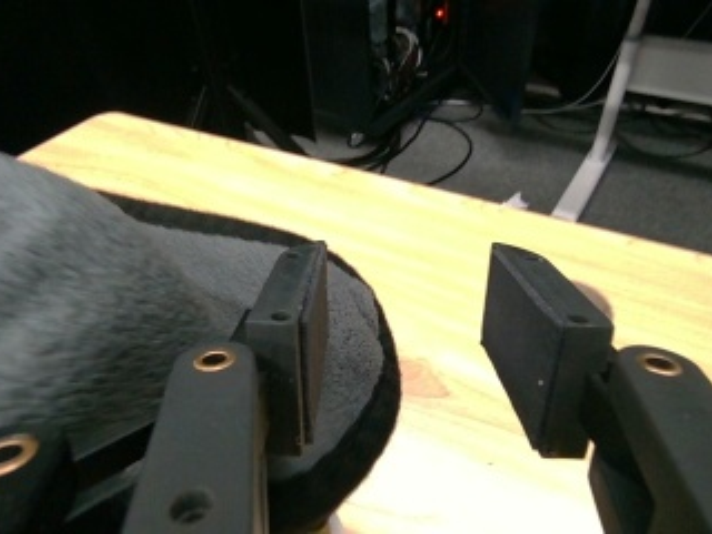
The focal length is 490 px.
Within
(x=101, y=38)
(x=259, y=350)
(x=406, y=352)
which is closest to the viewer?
(x=259, y=350)

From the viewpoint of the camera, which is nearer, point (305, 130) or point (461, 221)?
point (461, 221)

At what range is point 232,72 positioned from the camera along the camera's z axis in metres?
1.421

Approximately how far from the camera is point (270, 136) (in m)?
1.473

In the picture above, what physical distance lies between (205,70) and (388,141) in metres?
0.661

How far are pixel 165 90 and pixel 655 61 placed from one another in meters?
1.359

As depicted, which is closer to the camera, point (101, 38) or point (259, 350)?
point (259, 350)

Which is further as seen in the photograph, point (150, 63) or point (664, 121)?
point (664, 121)

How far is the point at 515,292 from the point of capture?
0.088 metres

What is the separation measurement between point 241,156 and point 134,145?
0.413 ft

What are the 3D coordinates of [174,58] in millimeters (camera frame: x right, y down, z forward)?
(-519, -597, 1393)

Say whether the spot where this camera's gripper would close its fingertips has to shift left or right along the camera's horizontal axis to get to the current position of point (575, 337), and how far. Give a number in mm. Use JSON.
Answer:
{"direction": "right", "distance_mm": 21}

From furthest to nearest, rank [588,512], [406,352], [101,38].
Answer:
[101,38] > [406,352] > [588,512]

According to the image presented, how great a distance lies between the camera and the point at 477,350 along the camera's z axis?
0.914 ft

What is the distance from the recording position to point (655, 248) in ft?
1.062

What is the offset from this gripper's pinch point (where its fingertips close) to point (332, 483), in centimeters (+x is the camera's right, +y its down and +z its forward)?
(-1.7, 4.5, 0.2)

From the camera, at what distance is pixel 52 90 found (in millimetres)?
1166

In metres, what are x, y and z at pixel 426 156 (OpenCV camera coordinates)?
(0.240, -0.375, 1.644)

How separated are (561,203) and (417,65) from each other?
77.1 centimetres

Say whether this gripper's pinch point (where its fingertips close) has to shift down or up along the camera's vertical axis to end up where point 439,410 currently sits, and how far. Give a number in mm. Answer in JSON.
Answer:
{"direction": "down", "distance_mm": 69}

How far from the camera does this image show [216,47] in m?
1.344

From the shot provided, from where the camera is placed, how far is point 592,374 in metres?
0.072

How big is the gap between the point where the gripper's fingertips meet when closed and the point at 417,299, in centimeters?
20.2

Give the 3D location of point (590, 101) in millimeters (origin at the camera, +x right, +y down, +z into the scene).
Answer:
(845, -596, 1708)

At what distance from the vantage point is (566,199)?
1.344 meters

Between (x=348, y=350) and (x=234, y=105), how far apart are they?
1.438 meters

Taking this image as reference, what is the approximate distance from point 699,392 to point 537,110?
6.296ft
